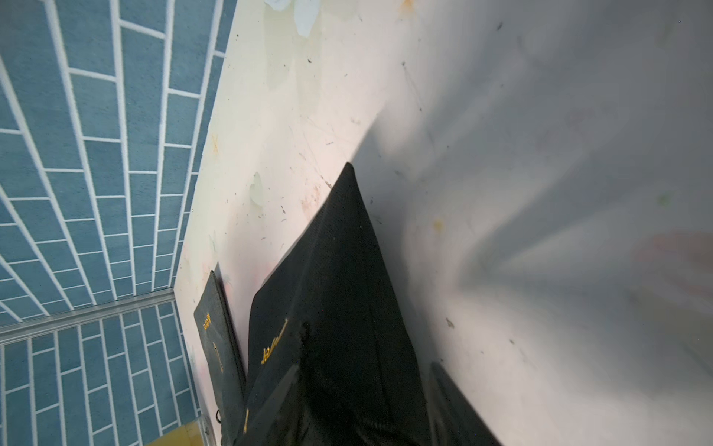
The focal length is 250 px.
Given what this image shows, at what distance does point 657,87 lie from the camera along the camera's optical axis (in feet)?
0.24

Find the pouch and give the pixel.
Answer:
[347, 270]

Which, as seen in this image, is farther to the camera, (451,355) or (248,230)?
(248,230)

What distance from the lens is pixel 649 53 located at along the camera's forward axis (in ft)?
0.24

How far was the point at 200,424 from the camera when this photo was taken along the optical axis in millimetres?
603

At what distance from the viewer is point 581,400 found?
0.09 metres

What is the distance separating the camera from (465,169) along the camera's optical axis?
0.11 metres

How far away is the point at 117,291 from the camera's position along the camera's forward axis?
2.214 ft

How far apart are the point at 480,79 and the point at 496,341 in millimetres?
105

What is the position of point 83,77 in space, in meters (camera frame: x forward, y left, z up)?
(0.266, 0.294, 0.152)

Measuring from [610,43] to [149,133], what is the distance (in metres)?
0.47

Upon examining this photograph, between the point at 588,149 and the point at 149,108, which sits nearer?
the point at 588,149

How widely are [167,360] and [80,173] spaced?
0.60m

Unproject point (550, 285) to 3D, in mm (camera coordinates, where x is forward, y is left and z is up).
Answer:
(95, -73, -19)

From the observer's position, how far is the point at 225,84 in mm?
295

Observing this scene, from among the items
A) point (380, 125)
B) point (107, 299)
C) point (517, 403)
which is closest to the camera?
point (517, 403)

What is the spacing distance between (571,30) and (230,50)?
1.029 feet

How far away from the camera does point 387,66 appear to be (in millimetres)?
136
